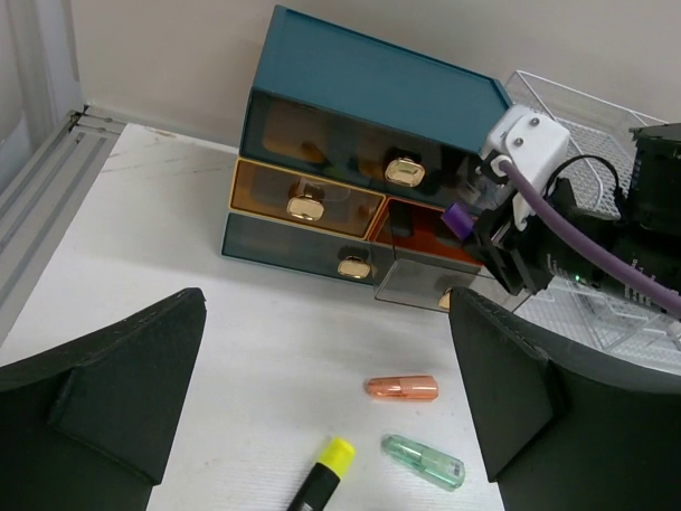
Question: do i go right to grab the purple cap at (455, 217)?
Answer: Yes.

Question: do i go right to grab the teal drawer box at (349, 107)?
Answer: Yes.

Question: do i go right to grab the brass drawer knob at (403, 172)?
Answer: Yes.

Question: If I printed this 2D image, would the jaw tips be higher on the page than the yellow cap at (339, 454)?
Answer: Yes.

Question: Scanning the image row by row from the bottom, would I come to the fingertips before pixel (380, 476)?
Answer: No.

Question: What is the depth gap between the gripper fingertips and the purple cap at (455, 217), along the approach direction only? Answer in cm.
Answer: Approx. 20.8 cm.

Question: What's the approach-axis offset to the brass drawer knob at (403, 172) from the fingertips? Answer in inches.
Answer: Approx. 10.2 in.

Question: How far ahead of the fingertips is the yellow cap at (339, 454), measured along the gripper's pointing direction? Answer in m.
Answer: Approx. 0.026 m.

